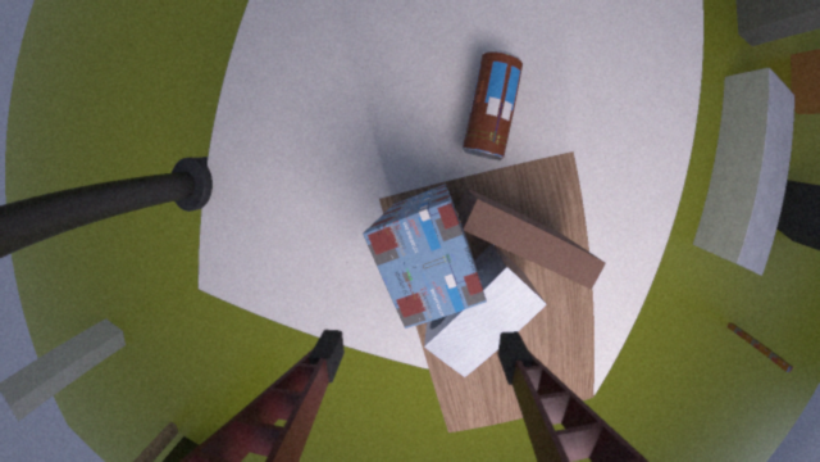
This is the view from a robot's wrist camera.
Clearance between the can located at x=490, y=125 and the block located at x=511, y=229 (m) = 0.04 m
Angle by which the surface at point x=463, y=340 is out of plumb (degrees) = 90°
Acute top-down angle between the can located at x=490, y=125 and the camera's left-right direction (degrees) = 78°
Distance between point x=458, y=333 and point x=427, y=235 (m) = 0.15 m
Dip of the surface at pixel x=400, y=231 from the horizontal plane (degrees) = 0°
